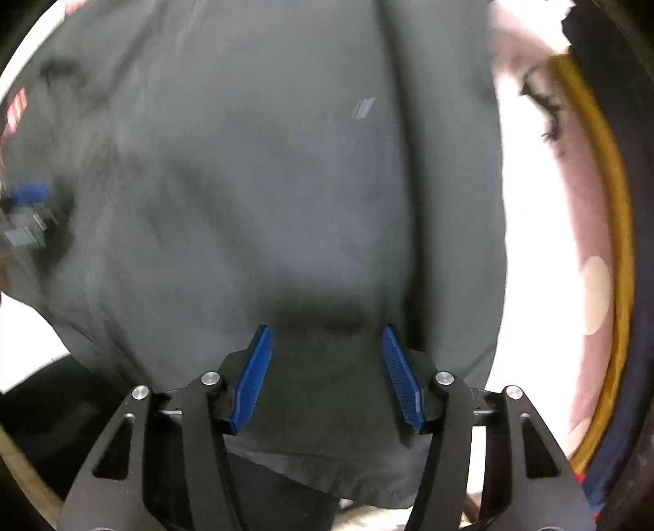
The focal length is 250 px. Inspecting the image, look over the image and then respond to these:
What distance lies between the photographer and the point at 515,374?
5.91 inches

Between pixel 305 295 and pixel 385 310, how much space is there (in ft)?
0.17

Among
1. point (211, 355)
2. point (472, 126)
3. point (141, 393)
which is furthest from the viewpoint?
point (211, 355)

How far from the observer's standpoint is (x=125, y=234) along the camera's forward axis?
0.17 m

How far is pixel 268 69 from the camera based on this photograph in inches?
5.83

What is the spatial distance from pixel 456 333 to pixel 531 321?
0.254ft

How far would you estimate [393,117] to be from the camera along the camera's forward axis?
5.64 inches

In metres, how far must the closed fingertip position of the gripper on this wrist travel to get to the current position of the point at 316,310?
0.03

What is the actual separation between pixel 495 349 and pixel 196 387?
0.615 ft

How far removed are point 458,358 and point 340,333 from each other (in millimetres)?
85

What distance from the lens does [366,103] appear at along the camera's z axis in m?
0.14

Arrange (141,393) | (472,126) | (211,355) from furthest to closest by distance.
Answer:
1. (211,355)
2. (472,126)
3. (141,393)

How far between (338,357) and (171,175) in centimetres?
18.7

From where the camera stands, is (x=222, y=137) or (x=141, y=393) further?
(x=222, y=137)

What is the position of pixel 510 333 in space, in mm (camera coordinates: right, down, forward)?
(141, 52, 149)

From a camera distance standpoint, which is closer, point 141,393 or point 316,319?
point 141,393

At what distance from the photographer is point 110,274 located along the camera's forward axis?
0.18 meters

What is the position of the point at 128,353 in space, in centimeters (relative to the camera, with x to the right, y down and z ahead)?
(-19.8, 8.8, 18.3)

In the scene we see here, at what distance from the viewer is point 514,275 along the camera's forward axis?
5.74 inches

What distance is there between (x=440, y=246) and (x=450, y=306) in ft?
0.13

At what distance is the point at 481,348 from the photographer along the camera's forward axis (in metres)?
0.15

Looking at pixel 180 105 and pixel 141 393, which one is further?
pixel 180 105

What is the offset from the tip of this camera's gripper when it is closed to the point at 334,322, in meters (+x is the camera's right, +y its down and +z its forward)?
(0.004, 0.001, 0.032)

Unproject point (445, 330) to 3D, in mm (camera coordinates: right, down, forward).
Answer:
(76, 41, 144)

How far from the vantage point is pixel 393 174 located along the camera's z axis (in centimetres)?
14.8

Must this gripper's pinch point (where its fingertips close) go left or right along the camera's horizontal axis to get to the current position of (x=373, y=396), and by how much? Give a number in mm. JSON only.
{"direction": "right", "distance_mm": 32}

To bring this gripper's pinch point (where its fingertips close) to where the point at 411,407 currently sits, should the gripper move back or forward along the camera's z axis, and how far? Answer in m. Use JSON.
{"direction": "back", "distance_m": 0.058}
